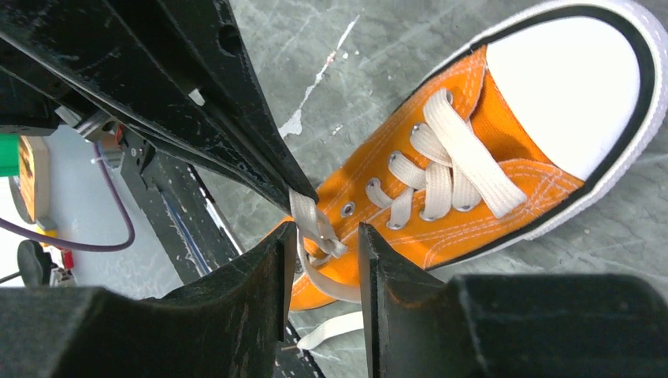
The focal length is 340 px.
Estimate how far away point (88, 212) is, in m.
0.559
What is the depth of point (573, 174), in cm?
12.6
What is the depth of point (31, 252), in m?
1.803
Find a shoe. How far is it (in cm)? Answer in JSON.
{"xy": [525, 125], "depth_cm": 12.7}
